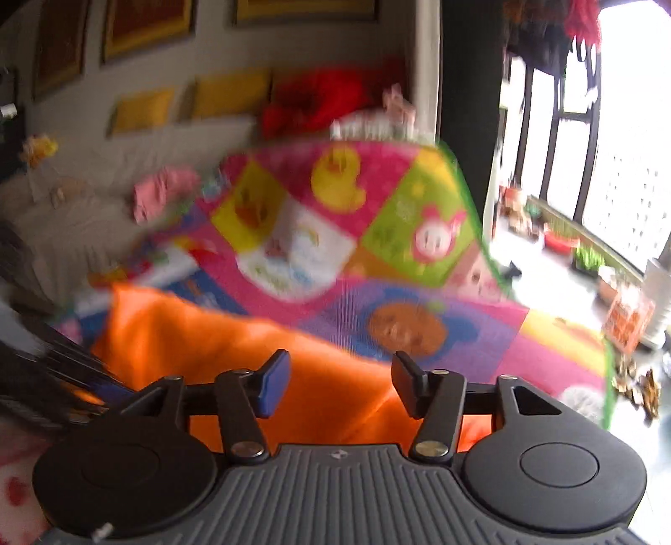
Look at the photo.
- Report the depth value at point x=213, y=115. I need it in m. A rough figure will do. Leave out the unit.
= 1.21
- Report the depth value at point x=405, y=215. I need it in m. A rough figure will do. Leave out the unit.
= 0.59
- Report the depth value at point x=263, y=102. I need it in m. A rough figure will do. Leave out the unit.
= 1.20
- Report the depth value at point x=375, y=24. I need it in m. A rough figure will do. Leave out the unit.
= 1.04
- Report the depth value at point x=396, y=103. I need it in m. A rough figure will do. Leave out the unit.
= 0.83
- Report the depth value at point x=352, y=537. I need it in m. A rough figure will do. Leave out the unit.
= 0.03
- Give me the depth of point x=157, y=397. I need it in m. A rough figure will do. Leave out the unit.
= 0.07
